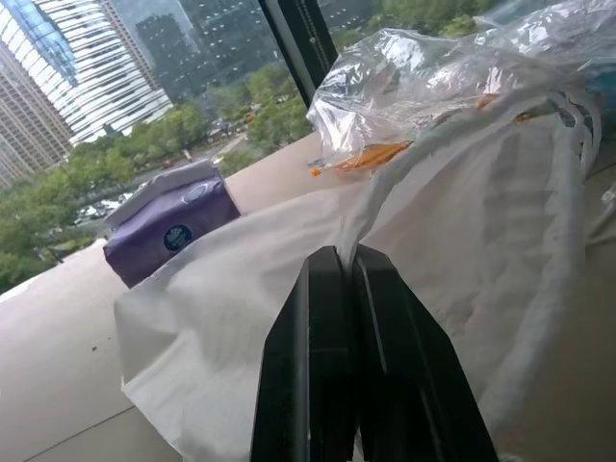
Measured in 3D, the distance from pixel x=321, y=260 to pixel x=458, y=369 is 3 centimetres.
The distance from pixel x=143, y=192 to pixel x=479, y=232 is 32 centimetres.
From the viewpoint of this photo, pixel x=321, y=260 is 8 centimetres away.
